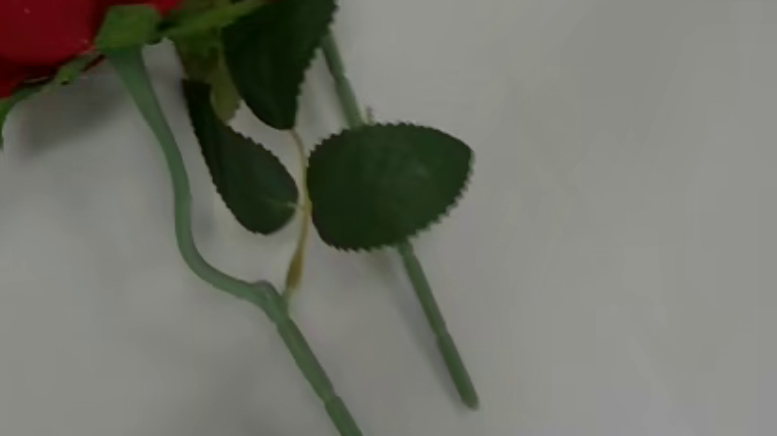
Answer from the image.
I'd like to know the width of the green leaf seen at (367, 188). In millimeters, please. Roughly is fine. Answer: About 41 millimeters across.
